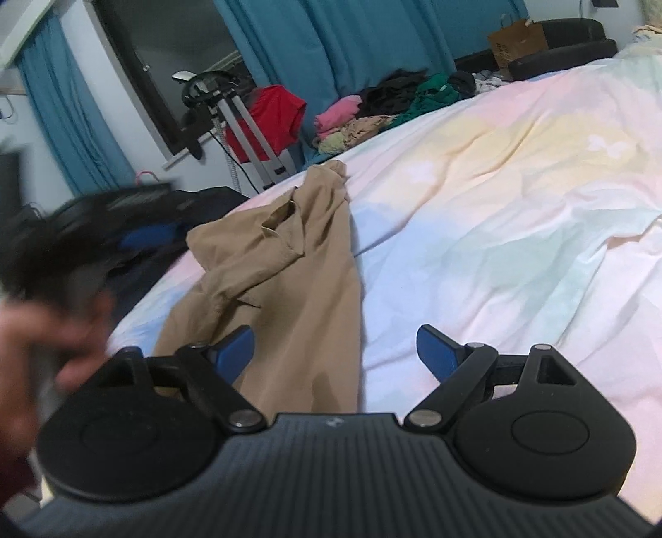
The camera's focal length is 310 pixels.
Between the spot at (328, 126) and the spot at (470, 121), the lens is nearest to the spot at (470, 121).
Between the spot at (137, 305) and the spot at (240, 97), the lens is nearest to the spot at (137, 305).
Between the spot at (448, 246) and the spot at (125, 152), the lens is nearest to the spot at (448, 246).
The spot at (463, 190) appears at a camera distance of 13.9 inches.
